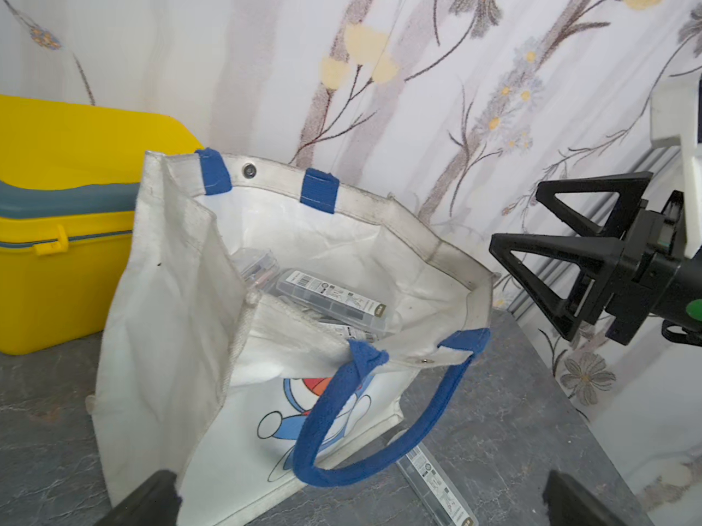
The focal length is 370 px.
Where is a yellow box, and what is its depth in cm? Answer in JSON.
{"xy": [33, 167], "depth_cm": 26.6}
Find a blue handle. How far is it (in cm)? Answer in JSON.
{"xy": [470, 340], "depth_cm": 30.4}
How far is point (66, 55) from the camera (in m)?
0.395
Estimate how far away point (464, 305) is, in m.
0.351
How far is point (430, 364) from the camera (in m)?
0.262
